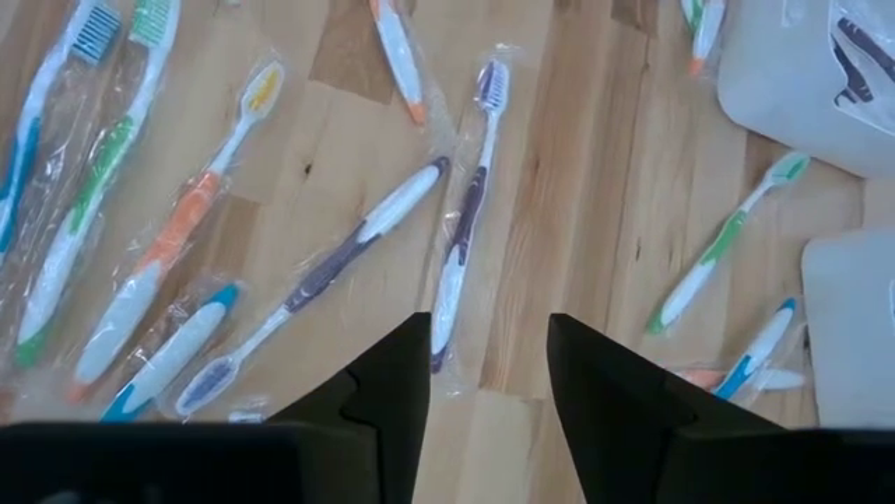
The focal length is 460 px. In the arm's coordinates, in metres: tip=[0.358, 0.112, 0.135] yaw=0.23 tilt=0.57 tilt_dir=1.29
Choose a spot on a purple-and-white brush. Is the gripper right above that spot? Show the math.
Purple-and-white brush: pixel (462, 245)
Where the gripper would land: (387, 321)
Offset right in the image ≈ 0.041 m
Offset up in the image ≈ 0.043 m
Image right, in the arm's axes = (cos(yaw), sin(yaw)) = (cos(0.23), sin(0.23)) = (0.974, 0.228)
Image up, in the arm's axes = (-sin(yaw), cos(yaw)) = (-0.228, 0.974)
Move = offset right × image right + offset up × image up = 0.041 × (0.974, 0.228) + 0.043 × (-0.228, 0.974) = (0.030, 0.051) m
Target = tip + move = (0.358, 0.112) + (0.030, 0.051) = (0.388, 0.163) m
Length of the move = √(0.030² + 0.051²) = 0.059 m
Lined up (within 0.02 m)? 0.059 ≥ 0.02, so no
